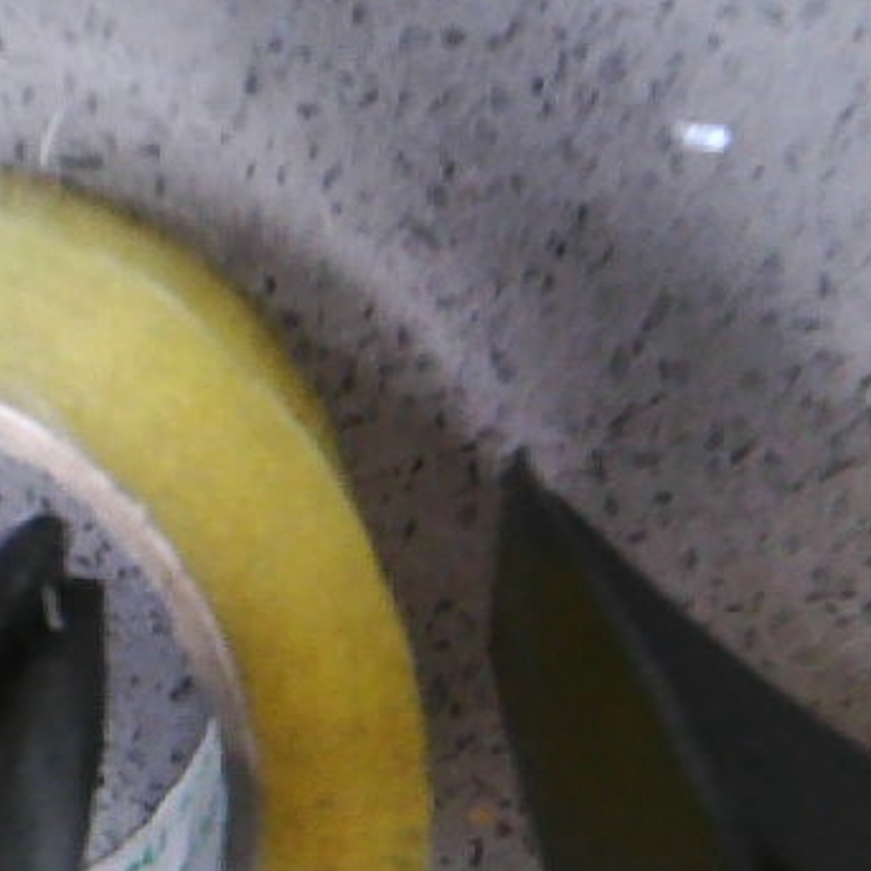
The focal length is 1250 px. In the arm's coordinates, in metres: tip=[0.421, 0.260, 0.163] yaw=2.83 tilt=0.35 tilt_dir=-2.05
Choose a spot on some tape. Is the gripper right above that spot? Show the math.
Tape: at (8, 305)
Where the gripper would land: (301, 600)
Error right in the picture ≈ -0.025 m
Error up in the picture ≈ 0.029 m
Picture right, in the arm's axes = (cos(yaw), sin(yaw)) = (cos(2.83), sin(2.83)) = (-0.952, 0.307)
Picture up, in the arm's axes = (-sin(yaw), cos(yaw)) = (-0.307, -0.952)
Move = error right × picture right + error up × picture up = -0.025 × (-0.952, 0.307) + 0.029 × (-0.307, -0.952) = (0.015, -0.035) m
New position = tip + move = (0.421, 0.260) + (0.015, -0.035) = (0.436, 0.225) m
Length of the move = √(0.015² + (-0.035)²) = 0.038 m
Lined up (within 0.02 m)? 0.038 ≥ 0.02, so no
